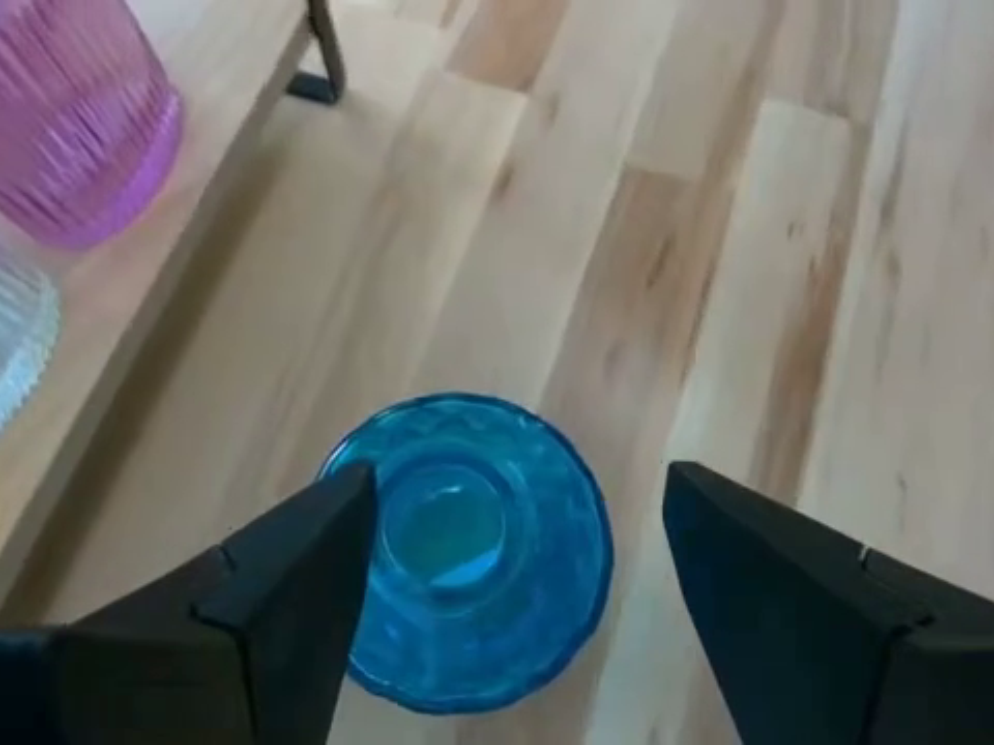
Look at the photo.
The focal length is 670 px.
In the wrist camera view, aligning the jaws with the pink vase located at <15, 85> takes a move of 12 cm to the left and 7 cm up.
Ignoring sideways offset, the pink vase located at <15, 85> is ahead of the fingertips along the gripper's axis by 7 cm.
